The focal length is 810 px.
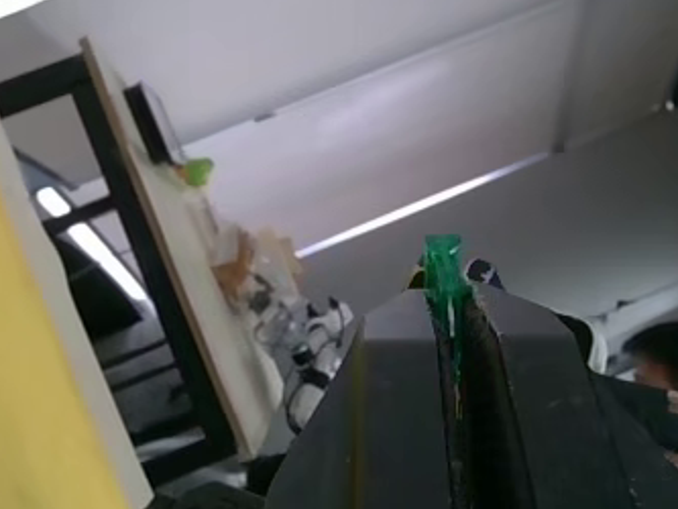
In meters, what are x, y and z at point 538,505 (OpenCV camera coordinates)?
(0.015, 0.019, 0.060)

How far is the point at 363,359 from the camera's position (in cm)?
7.4

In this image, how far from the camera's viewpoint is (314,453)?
68 millimetres

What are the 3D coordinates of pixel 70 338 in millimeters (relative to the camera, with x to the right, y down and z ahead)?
(-213, 66, 630)

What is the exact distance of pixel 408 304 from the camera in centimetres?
8.9

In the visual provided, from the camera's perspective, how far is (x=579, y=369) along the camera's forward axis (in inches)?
2.89

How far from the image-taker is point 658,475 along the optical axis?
0.207 feet

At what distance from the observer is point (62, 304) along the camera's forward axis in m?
0.651

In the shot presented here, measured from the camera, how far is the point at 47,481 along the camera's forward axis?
460 millimetres

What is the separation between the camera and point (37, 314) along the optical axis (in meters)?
0.571

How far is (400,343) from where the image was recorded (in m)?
0.075

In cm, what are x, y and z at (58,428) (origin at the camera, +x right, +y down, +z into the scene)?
(-18.2, 11.1, 51.5)
